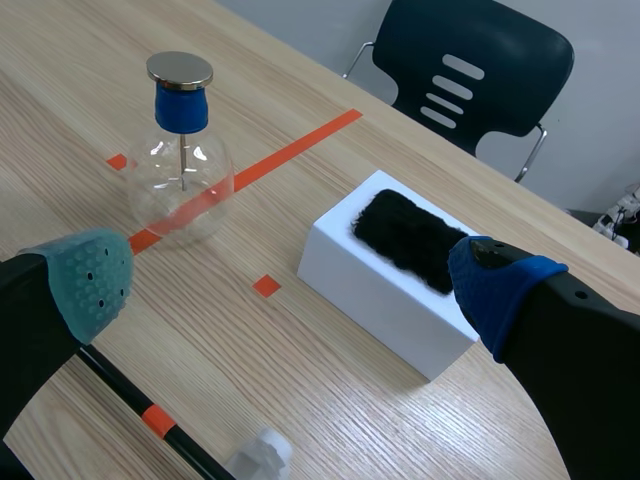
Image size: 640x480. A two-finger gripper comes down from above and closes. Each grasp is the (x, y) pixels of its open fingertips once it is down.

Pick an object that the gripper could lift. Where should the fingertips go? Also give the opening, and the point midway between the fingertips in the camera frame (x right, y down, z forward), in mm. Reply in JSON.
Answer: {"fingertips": [[135, 115], [230, 104]], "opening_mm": 74, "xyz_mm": [-110, -100, 303]}

